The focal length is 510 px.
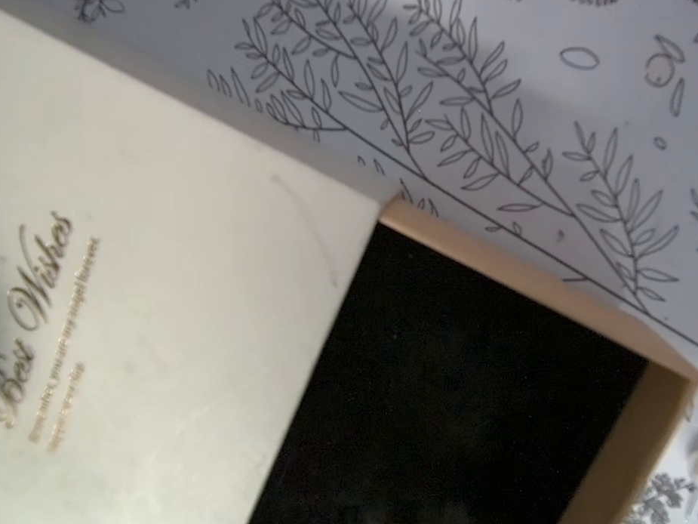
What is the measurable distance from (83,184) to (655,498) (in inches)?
5.43

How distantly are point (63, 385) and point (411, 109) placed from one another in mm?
85

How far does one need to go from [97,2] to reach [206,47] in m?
0.027

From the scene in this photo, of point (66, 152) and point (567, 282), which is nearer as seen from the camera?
point (66, 152)

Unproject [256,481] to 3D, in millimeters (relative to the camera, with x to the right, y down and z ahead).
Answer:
(-16, 37, 96)

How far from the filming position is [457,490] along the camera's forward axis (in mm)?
114

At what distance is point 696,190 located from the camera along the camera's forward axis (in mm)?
102

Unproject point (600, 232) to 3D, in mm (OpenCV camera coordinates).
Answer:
(56, -6, 108)

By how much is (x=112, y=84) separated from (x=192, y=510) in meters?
0.072

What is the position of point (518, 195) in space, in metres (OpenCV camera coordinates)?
(0.038, -0.014, 0.110)

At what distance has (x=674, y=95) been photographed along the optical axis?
0.328 ft

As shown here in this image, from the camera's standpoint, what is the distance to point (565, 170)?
107 millimetres

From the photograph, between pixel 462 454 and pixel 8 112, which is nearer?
pixel 8 112

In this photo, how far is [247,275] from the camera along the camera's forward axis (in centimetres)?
8.9

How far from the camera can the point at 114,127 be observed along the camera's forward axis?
0.290ft

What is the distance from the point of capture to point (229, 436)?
0.096 metres

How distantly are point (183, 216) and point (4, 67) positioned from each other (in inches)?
1.48

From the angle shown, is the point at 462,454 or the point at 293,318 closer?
the point at 293,318

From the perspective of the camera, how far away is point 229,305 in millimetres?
91

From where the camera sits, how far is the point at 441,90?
0.359 ft
